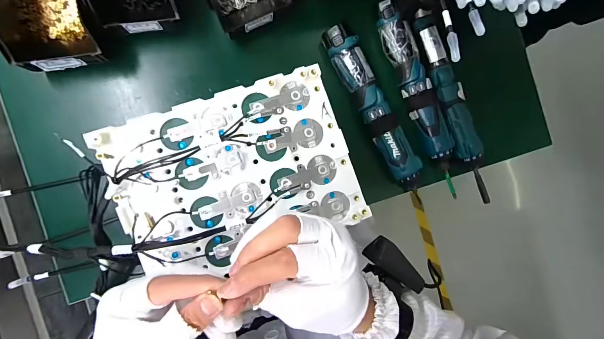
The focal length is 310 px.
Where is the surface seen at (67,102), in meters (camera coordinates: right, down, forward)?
(-0.317, -0.091, 0.446)

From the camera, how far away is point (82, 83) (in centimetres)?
45.2

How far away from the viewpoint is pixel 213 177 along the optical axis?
0.325 metres

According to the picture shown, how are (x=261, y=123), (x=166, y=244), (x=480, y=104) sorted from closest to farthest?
(x=166, y=244), (x=261, y=123), (x=480, y=104)

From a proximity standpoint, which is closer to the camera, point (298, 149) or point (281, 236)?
point (281, 236)

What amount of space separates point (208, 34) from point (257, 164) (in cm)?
27.4

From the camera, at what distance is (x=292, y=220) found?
0.713ft

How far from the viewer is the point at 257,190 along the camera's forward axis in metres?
0.331

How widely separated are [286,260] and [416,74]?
378 millimetres

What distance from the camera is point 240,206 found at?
328 millimetres

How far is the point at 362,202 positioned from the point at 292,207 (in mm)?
77

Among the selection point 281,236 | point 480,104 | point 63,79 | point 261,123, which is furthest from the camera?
point 480,104

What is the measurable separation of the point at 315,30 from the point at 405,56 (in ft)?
0.532

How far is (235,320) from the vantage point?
0.226 m

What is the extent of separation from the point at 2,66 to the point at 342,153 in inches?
18.18

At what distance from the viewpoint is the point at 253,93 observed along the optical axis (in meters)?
0.329

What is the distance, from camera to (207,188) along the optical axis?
325mm

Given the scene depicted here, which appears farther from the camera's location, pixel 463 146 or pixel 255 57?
pixel 255 57

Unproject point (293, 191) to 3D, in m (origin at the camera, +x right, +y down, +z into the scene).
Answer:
(-0.009, 0.024, 0.332)

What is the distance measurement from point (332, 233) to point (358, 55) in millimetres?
315

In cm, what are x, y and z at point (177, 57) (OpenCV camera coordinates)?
(-18.6, -16.9, 48.2)

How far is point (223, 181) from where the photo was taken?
32.7cm

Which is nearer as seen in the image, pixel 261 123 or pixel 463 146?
pixel 261 123
